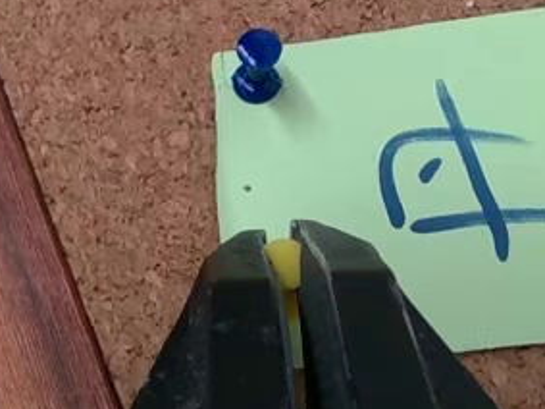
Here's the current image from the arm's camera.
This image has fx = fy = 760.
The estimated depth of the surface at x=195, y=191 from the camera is 12 cm.
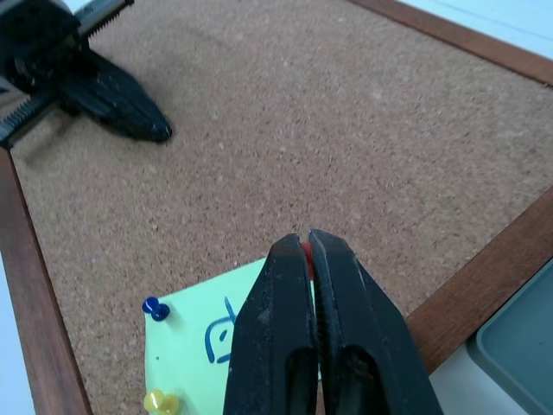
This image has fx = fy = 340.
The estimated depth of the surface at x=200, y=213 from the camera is 17 cm.
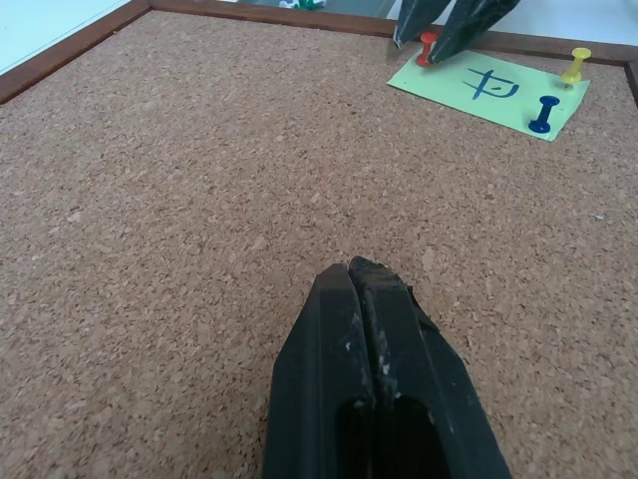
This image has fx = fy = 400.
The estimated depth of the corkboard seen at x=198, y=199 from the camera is 13 cm.
